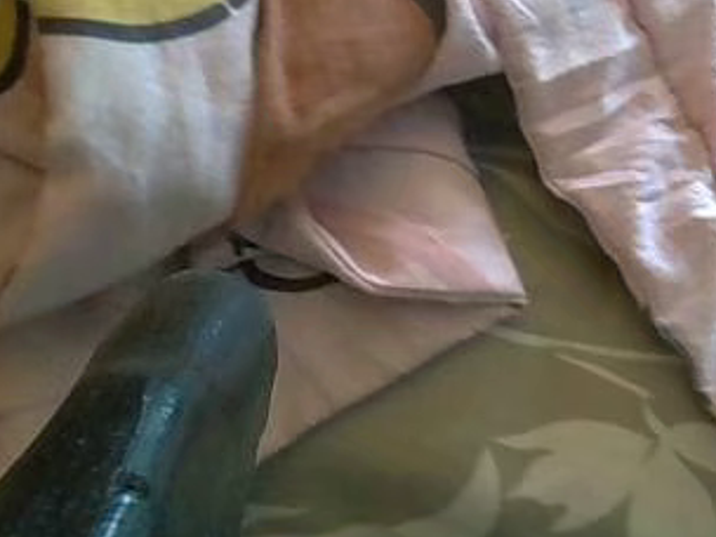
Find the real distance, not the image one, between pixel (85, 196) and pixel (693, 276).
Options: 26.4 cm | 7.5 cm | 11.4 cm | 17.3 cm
17.3 cm
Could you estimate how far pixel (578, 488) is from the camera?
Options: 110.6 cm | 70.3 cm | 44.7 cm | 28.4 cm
28.4 cm
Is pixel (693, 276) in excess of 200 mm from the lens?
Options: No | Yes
Yes
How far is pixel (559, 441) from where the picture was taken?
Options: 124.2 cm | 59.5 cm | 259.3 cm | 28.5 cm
28.5 cm
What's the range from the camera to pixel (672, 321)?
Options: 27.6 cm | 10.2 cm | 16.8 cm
27.6 cm
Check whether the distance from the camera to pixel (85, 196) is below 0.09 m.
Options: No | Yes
No
